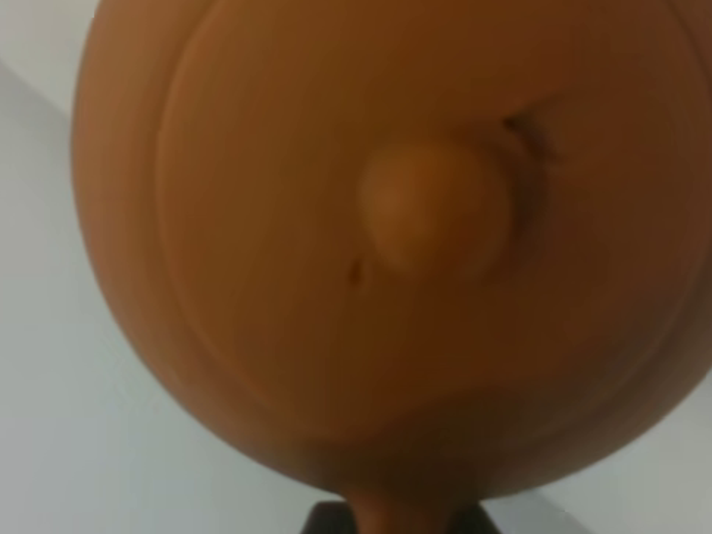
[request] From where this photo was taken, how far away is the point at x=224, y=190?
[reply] roughly 3.6 in
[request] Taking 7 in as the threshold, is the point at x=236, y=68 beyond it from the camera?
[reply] no
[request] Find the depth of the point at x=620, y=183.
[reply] roughly 3.6 in
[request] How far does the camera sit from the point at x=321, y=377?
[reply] roughly 3.8 in
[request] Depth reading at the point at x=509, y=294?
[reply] roughly 3.7 in
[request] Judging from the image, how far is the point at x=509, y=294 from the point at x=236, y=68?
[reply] roughly 1.4 in
